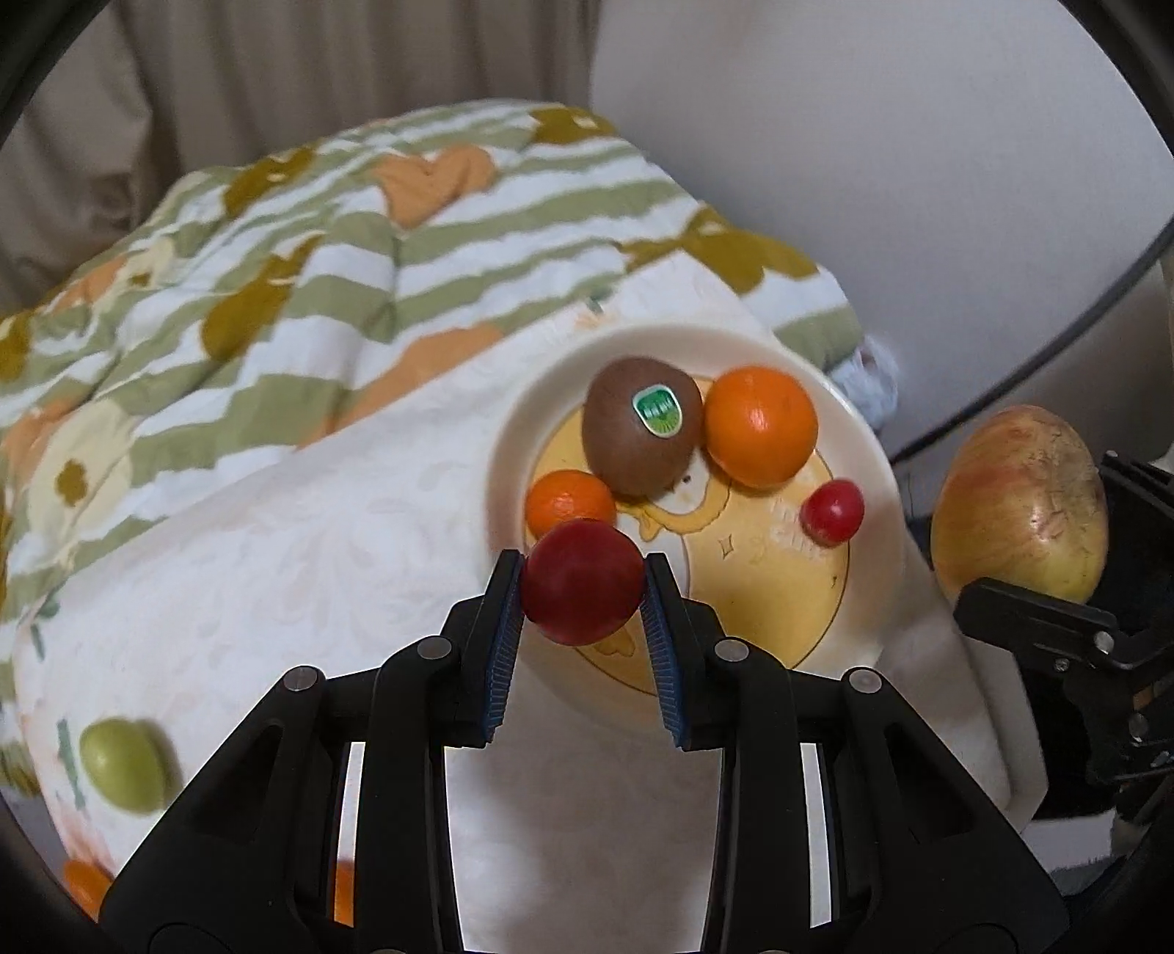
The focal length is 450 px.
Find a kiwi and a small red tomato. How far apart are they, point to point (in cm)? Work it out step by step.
Kiwi: pixel (642, 409), depth: about 17.7 cm
Small red tomato: pixel (585, 571), depth: about 10.2 cm
Gap in the image plane: about 5.0 cm
Depth gap = 17.7 - 10.2 = 7.5 cm
Distance = sqrt(gap in the image plane^2 + depth gap^2) = sqrt(5.0^2 + 7.5^2) = 9.0 cm
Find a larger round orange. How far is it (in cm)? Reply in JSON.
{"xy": [760, 415], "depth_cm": 18.2}
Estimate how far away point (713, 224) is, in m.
0.538
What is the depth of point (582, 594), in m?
0.101
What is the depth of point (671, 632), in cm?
8.4
